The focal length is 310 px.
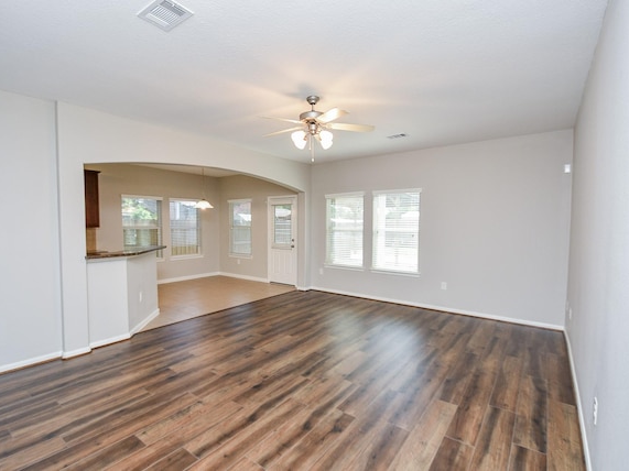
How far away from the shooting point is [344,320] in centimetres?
462

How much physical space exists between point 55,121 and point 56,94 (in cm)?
35

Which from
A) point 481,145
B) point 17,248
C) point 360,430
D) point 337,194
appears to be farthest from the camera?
point 337,194

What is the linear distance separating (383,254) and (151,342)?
401 cm

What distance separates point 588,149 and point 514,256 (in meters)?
2.32

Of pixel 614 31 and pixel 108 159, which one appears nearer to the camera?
pixel 614 31

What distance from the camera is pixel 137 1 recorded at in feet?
5.76

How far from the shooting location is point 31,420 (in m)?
2.23

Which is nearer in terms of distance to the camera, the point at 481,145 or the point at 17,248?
the point at 17,248

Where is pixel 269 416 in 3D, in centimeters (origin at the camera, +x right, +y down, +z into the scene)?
(-34, 137, 232)

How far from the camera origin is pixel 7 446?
1.97 metres

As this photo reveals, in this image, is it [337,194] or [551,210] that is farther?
[337,194]

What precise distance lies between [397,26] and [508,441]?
2840 millimetres

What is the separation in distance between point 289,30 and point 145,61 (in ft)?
4.03

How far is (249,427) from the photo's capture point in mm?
2189

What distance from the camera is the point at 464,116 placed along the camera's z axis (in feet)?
12.0

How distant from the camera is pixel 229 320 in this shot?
456 cm

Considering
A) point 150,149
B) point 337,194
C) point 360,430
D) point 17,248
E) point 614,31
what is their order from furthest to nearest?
point 337,194 > point 150,149 > point 17,248 > point 360,430 > point 614,31

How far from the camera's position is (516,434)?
7.19ft

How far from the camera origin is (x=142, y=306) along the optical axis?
4.36 metres

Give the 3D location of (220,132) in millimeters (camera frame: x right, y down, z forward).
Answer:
(-1316, -1443, 4281)

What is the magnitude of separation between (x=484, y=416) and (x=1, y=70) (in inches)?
190

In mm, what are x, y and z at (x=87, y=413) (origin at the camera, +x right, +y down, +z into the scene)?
(-1749, 1369, 2325)
